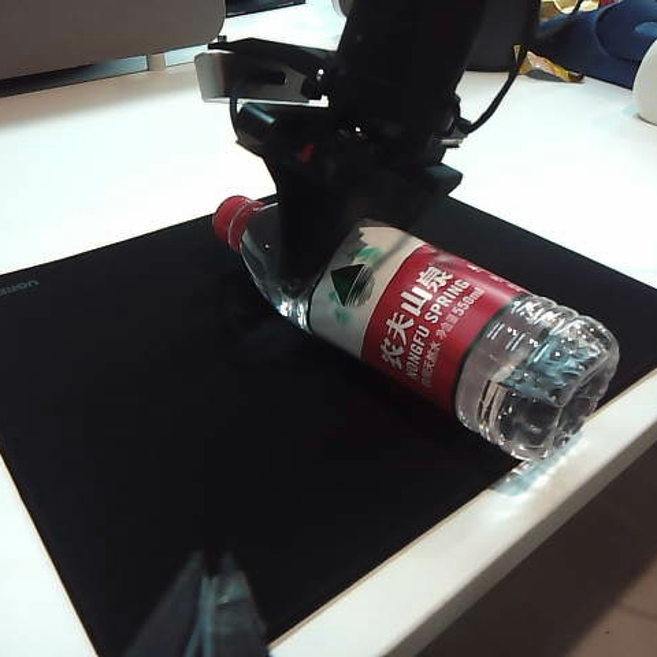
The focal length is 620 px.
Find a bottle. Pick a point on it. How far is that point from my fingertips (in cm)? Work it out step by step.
Where the fingertips would meet: at (209, 579), depth ≈ 9.5 cm
Bottle: at (522, 366), depth ≈ 23.3 cm
Forward = object depth - fingertip depth = 23.3 - 9.5 = 13.8 cm
Right of the fingertips ≈ 10.3 cm
Down from the fingertips ≈ -2.4 cm
Distance = √(forward² + right² + down²) = √(13.8² + 10.3² + (-2.4)²) = 17.4 cm
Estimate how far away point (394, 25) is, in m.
0.257
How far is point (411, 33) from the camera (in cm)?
25.6
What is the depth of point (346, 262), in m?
0.284
